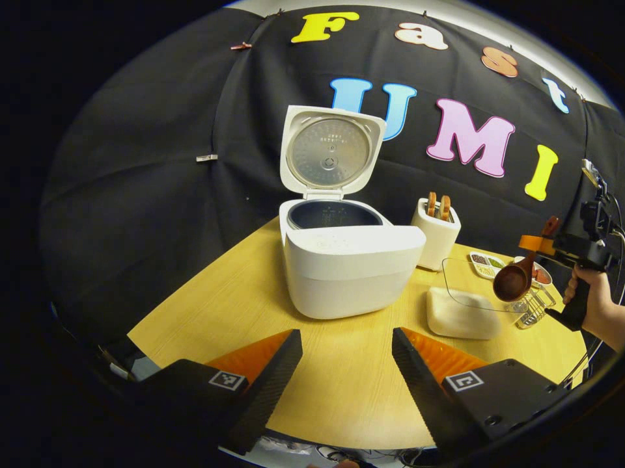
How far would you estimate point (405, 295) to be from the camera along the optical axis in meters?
0.42

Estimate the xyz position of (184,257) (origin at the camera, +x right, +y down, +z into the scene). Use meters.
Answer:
(-0.576, 0.113, 0.798)

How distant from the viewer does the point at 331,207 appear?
1.713ft

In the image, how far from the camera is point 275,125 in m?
0.73

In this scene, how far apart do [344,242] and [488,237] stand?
78.4cm

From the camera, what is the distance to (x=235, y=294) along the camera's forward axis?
0.41m

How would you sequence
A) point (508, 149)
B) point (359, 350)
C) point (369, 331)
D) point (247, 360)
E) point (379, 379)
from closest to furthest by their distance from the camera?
point (247, 360), point (379, 379), point (359, 350), point (369, 331), point (508, 149)

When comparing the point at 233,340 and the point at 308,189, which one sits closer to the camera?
the point at 233,340

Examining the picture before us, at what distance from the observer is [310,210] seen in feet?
1.66

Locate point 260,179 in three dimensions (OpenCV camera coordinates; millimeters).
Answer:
(-229, -264, 844)

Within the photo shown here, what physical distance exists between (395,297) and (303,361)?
211 mm

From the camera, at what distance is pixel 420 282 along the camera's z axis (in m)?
0.46

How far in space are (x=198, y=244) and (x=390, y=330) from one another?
34.09 inches

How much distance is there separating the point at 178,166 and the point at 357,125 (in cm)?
68.3

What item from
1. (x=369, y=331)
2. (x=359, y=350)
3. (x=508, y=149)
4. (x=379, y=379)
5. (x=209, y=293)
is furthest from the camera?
(x=508, y=149)

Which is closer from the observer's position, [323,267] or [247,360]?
[247,360]

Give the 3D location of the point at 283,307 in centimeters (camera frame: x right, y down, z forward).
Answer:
(-6.1, 16.3, 38.6)

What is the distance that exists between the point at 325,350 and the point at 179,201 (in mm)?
796

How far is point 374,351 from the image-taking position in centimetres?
29.1

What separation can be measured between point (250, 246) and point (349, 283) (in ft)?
1.24

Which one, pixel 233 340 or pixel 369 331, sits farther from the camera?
pixel 369 331

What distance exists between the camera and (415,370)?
0.08 m

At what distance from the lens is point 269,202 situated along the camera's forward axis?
2.933 ft
